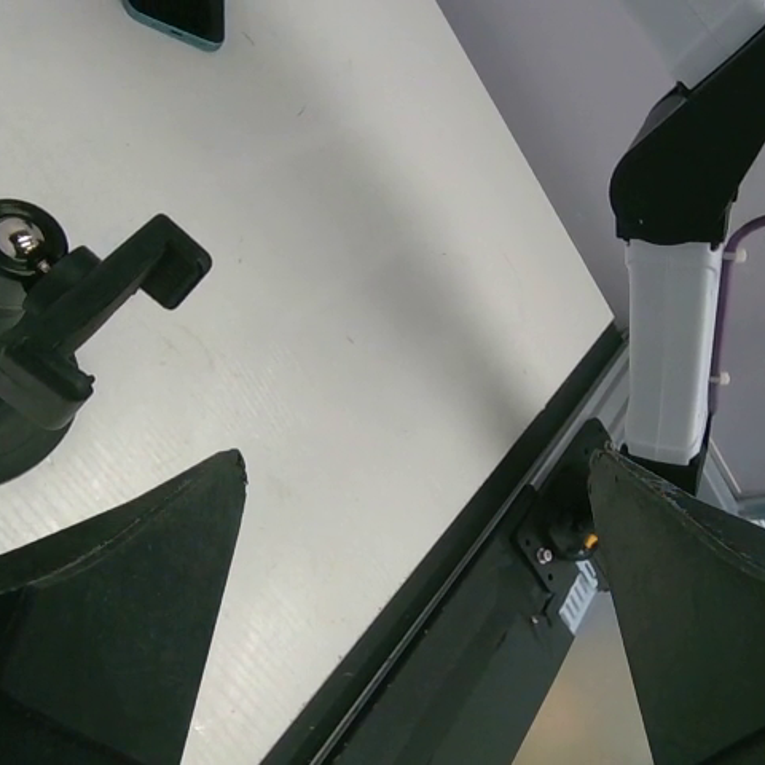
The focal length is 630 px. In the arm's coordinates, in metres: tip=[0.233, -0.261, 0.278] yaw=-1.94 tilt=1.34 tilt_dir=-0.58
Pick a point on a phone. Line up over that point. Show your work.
Phone: at (193, 27)
Going straight down, the gripper lands at: (96, 558)
Error right in the image ≈ -0.007 m (as if seen from straight overhead; perspective puts the point's pixel right of the landing spot)
Error up in the image ≈ 0.376 m
Image right, in the arm's axes = (cos(yaw), sin(yaw)) = (cos(-1.94), sin(-1.94)) = (-0.361, -0.933)
Image up, in the arm's axes = (-sin(yaw), cos(yaw)) = (0.933, -0.361)
Move = error right · image right + error up · image up = -0.007 · (-0.361, -0.933) + 0.376 · (0.933, -0.361) = (0.353, -0.129) m
Goal = tip + move = (0.233, -0.261) + (0.353, -0.129) = (0.586, -0.390) m
Length of the move = √(0.353² + (-0.129)²) = 0.376 m
Lined up to begin with (within 0.02 m)? 0.376 ≥ 0.02, so no
